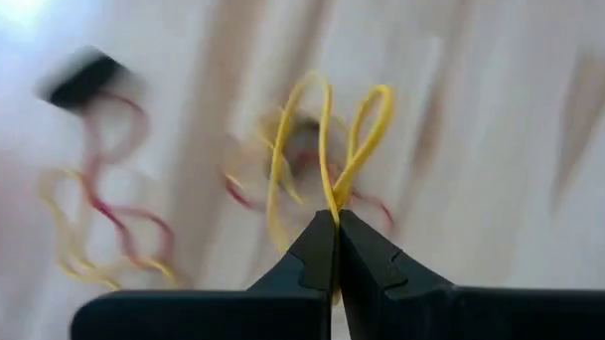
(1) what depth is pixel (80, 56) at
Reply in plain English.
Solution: From where the picture was taken, pixel (80, 56) is about 25.2 cm away.
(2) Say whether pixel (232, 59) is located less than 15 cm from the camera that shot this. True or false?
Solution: false
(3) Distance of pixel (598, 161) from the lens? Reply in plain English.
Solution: From the lens, pixel (598, 161) is about 22.4 cm away.
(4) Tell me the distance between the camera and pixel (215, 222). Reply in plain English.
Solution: From where the picture was taken, pixel (215, 222) is about 23.9 cm away.
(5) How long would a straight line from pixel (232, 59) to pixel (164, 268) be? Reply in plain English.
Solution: The real-world distance between pixel (232, 59) and pixel (164, 268) is approximately 16.5 cm.
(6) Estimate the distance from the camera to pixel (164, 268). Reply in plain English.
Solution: As far as I can tell, pixel (164, 268) is 24.0 cm from the camera.
